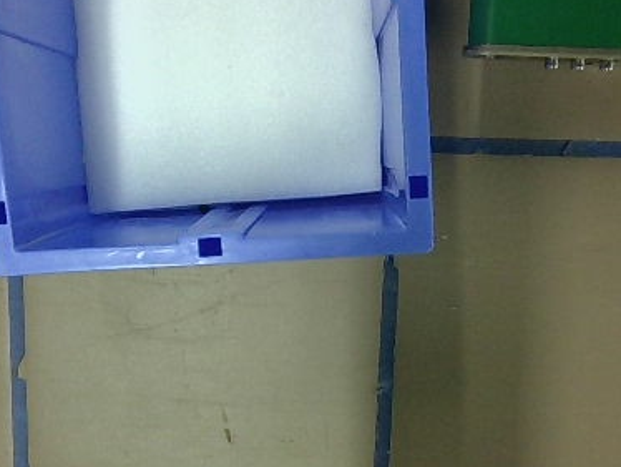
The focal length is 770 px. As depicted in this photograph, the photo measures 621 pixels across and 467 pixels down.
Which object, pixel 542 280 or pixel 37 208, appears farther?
pixel 542 280

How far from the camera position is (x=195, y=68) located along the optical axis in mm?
438

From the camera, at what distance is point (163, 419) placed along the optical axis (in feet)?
1.664

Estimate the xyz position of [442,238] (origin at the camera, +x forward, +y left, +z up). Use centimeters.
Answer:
(48.2, -8.3, -0.3)

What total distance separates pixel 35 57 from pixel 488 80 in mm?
257

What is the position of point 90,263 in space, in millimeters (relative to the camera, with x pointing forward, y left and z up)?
(349, 100, -14)

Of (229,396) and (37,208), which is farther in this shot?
(229,396)

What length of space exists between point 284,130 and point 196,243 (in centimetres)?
11.9

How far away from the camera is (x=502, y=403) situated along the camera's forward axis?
0.496 meters

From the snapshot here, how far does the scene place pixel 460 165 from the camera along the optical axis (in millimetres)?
475

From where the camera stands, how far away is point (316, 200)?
458mm

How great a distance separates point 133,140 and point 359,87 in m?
0.132

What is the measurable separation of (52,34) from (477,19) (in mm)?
221

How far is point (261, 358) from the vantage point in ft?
1.634

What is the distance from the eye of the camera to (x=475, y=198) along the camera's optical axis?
0.478m

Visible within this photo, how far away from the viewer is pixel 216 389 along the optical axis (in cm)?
50.3

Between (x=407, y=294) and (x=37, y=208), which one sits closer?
(x=37, y=208)

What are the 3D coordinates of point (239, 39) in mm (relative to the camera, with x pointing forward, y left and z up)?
(436, 39, 108)

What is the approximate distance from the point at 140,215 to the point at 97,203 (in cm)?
2.5

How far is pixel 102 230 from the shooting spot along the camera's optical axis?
16.11 inches

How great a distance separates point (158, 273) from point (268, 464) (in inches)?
5.79
